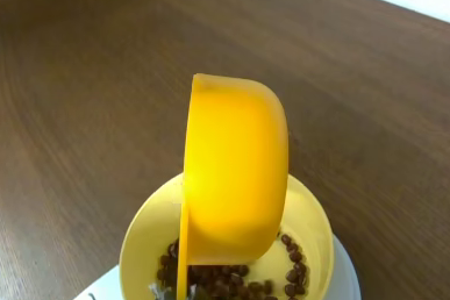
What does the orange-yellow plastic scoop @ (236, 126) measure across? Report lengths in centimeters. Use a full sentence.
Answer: The width across the orange-yellow plastic scoop @ (236, 126) works out to 2.9cm.
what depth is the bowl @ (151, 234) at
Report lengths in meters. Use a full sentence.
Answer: The depth of the bowl @ (151, 234) is 0.243m.
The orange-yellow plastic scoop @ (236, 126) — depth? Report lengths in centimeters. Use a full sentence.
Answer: Seen from the camera, the orange-yellow plastic scoop @ (236, 126) lies at a depth of 10.4cm.
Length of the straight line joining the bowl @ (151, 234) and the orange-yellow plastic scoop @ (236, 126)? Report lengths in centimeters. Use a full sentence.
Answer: Going straight from the bowl @ (151, 234) to the orange-yellow plastic scoop @ (236, 126) covers 15.4cm.
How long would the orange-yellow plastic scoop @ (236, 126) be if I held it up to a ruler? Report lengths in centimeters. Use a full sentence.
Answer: The real-world length of the orange-yellow plastic scoop @ (236, 126) comes to approximately 5.5cm.
